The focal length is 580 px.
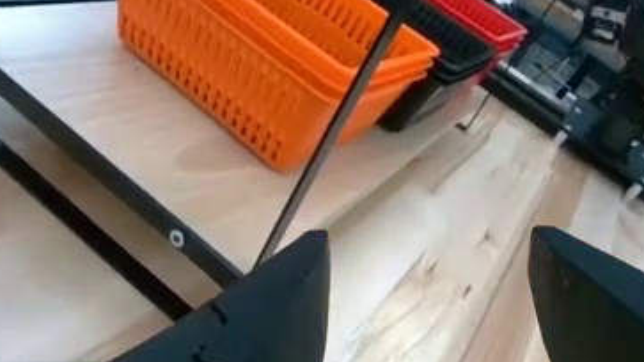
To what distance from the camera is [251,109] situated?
29.1cm

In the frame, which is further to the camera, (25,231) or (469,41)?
(469,41)

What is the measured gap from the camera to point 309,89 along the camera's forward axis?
0.264 m

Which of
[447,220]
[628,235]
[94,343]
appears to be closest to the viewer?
[94,343]

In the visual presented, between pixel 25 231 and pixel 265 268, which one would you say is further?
pixel 25 231

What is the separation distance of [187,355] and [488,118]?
598mm

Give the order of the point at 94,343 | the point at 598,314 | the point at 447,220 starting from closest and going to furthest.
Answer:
1. the point at 598,314
2. the point at 94,343
3. the point at 447,220

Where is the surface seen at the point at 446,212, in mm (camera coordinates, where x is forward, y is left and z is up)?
(416, -91, -23)

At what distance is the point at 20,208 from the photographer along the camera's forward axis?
10.81 inches

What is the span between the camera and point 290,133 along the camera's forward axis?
0.927 ft

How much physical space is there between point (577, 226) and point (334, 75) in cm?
34.7

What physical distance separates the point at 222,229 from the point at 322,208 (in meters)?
0.059

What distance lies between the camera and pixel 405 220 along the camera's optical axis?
1.262 ft

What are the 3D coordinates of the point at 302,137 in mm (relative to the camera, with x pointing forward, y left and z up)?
(280, 9, 21)

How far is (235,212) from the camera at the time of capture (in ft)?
0.843

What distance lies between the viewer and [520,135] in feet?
2.060

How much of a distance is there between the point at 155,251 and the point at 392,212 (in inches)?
6.42

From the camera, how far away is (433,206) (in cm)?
41.5

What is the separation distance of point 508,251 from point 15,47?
0.331 m

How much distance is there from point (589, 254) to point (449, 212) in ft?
1.098

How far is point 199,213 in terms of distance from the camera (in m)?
0.247

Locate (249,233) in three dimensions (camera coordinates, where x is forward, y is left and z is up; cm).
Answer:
(25.1, 3.0, -2.2)

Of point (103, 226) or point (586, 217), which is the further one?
point (586, 217)
